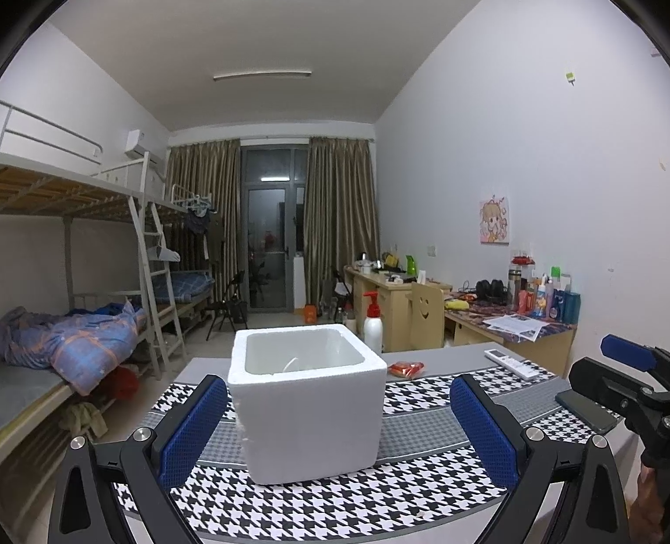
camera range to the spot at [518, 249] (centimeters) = 135.9
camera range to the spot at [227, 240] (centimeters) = 377.0
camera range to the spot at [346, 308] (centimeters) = 333.3
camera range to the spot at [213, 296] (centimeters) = 376.7
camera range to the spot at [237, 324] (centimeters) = 343.5
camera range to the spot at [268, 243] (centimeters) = 409.0
